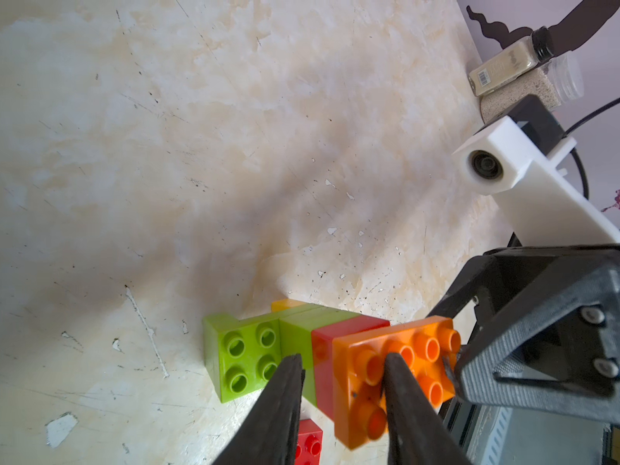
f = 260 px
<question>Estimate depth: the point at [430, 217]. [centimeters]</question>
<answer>Roughly 31.7 cm from the viewpoint.</answer>
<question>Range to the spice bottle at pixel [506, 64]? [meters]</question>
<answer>Roughly 0.359 m.</answer>
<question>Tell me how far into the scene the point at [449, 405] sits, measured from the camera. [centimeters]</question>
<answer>29.5 cm from the camera.</answer>
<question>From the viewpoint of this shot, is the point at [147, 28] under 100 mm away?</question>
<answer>Nope</answer>
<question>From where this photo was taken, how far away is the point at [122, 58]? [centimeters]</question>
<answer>Looks like 18.0 cm.</answer>
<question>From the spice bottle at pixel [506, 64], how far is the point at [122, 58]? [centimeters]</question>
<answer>It's about 47.9 cm.</answer>
